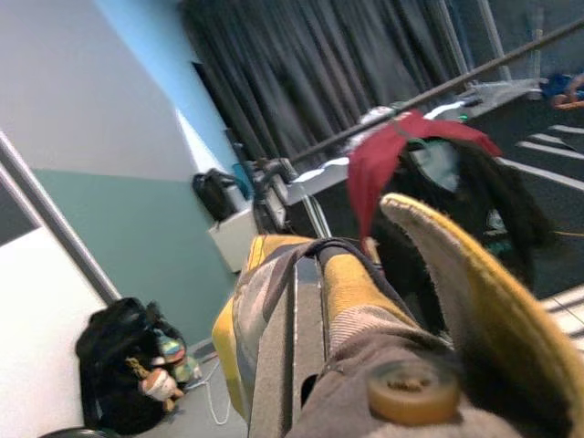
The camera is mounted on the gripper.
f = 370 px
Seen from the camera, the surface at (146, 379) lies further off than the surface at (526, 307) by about one thousand sixty-six millimetres.
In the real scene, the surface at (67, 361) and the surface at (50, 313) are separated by one hundred seventy-four millimetres, point to point.
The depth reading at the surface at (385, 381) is seventy-five millimetres.
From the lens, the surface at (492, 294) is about seventy-six millimetres away.
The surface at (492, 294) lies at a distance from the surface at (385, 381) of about twenty-eight millimetres.
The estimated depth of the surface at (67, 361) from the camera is one thousand two hundred forty-six millimetres.
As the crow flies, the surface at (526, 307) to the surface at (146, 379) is one thousand two hundred seventy-seven millimetres.
